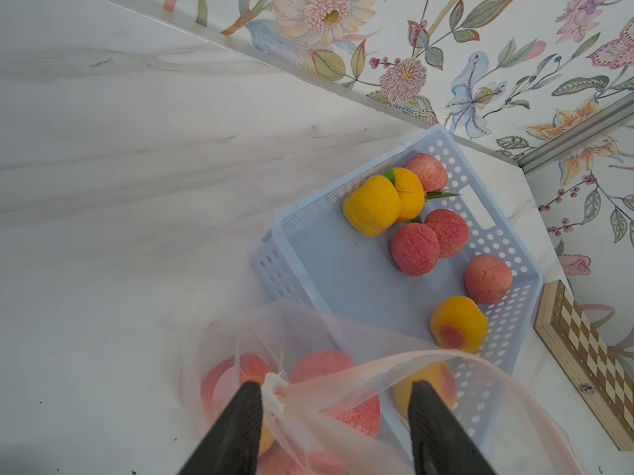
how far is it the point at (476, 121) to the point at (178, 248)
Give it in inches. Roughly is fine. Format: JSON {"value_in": 25}
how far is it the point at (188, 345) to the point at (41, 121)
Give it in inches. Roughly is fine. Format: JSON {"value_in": 8}
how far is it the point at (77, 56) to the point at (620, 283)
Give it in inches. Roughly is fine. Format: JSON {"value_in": 37}
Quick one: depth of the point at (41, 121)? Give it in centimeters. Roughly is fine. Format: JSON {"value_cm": 28}
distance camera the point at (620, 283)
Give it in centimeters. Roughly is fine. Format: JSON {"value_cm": 66}
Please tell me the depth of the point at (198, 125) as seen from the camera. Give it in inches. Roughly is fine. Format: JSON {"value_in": 14}
